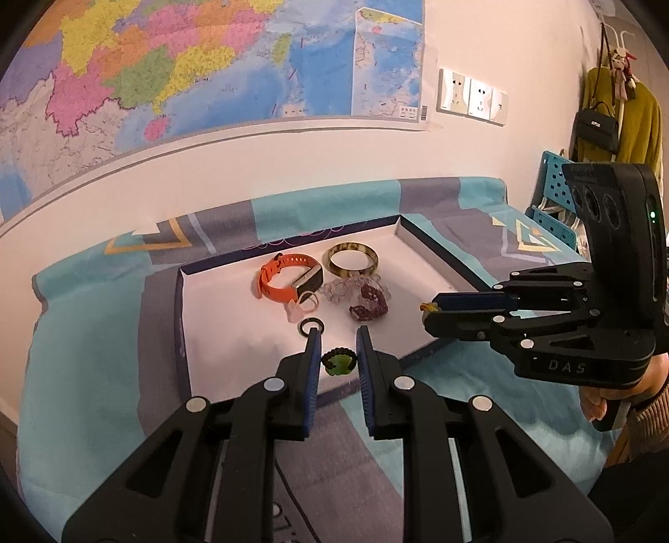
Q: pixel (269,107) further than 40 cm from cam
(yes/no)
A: No.
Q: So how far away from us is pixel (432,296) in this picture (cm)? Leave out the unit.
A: 26.9
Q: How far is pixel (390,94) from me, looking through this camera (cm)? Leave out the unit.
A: 33.5
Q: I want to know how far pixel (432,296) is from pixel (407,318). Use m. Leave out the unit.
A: 0.046
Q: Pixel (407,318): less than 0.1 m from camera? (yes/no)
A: No.
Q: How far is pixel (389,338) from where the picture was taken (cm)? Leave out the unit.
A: 22.6
